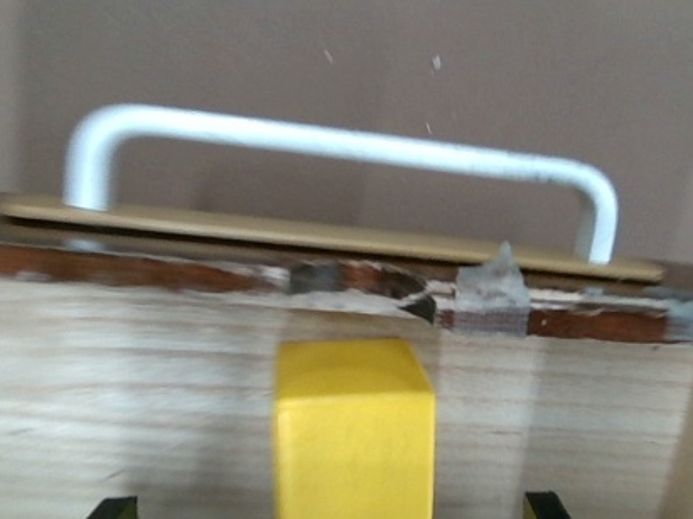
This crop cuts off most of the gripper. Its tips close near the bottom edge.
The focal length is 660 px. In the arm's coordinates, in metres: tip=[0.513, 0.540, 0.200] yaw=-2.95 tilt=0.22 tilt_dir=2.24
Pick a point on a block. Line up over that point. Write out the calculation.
Block: pixel (353, 440)
Spot straight below the gripper: (329, 455)
Error right in the picture ~ 0.007 m
Error up in the picture ~ 0.004 m
Picture right, in the arm's axes = (cos(yaw), sin(yaw)) = (cos(-2.95), sin(-2.95)) = (-0.982, -0.190)
Picture up, in the arm's axes = (-sin(yaw), cos(yaw)) = (0.190, -0.982)
Move = error right * picture right + error up * picture up = 0.007 * (-0.982, -0.190) + 0.004 * (0.190, -0.982) = (-0.006, -0.005) m
Target = tip + move = (0.513, 0.540) + (-0.006, -0.005) = (0.507, 0.535) m
Length of the move = sqrt((-0.006)**2 + (-0.005)**2) = 0.008 m
Lined up before the move (within 0.02 m)? 0.008 < 0.02, so yes
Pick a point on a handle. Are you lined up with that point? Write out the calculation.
Handle: pixel (339, 150)
Spot straight below the gripper: (329, 455)
Error right in the picture ~ 0.008 m
Error up in the picture ~ 0.081 m
Picture right, in the arm's axes = (cos(yaw), sin(yaw)) = (cos(-2.95), sin(-2.95)) = (-0.982, -0.190)
Picture up, in the arm's axes = (-sin(yaw), cos(yaw)) = (0.190, -0.982)
Move = error right * picture right + error up * picture up = 0.008 * (-0.982, -0.190) + 0.081 * (0.190, -0.982) = (0.008, -0.081) m
Target = tip + move = (0.513, 0.540) + (0.008, -0.081) = (0.521, 0.459) m
Length of the move = sqrt(0.008**2 + (-0.081)**2) = 0.081 m
Lined up (within 0.02 m)? 0.081 >= 0.02, so no
